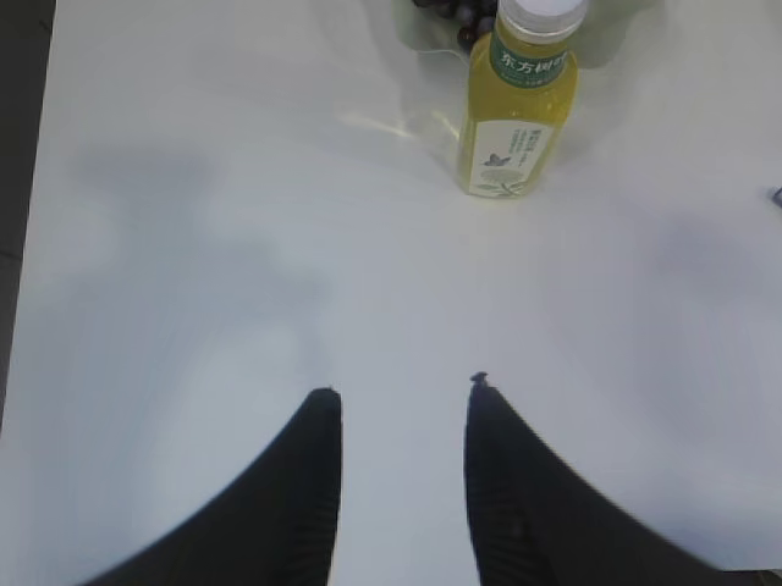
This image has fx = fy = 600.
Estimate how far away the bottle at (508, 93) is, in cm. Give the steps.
True span ~ 5.8 cm
Endpoints: (468, 88), (571, 103)
Span in pixels = sqrt((571 - 468)**2 + (103 - 88)**2) = 104 px
Distance from the camera = focal length * true span / span in pixels = 600 * 5.8 / 104 = 33.5 cm
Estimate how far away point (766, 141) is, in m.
0.463
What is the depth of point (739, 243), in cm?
44.5
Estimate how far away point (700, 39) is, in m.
0.485
